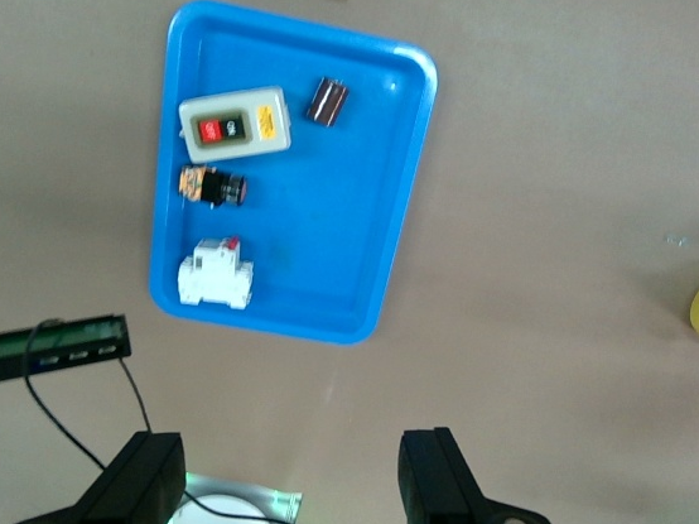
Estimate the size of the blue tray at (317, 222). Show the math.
Real span ≈ 32.9 cm
Edges: (245, 327), (310, 23)
Span in pixels = √((310 - 245)² + (327 - 23)²) = 311 px
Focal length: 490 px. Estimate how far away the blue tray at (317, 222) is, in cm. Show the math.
Depth = focal length · real span / span in pixels = 490 · 32.9 / 311 = 51.8 cm
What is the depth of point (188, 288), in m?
0.55
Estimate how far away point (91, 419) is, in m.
0.66
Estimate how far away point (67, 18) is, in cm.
47.9
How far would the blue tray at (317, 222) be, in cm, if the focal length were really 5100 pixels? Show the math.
Depth = focal length · real span / span in pixels = 5100 · 32.9 / 311 = 539.5 cm
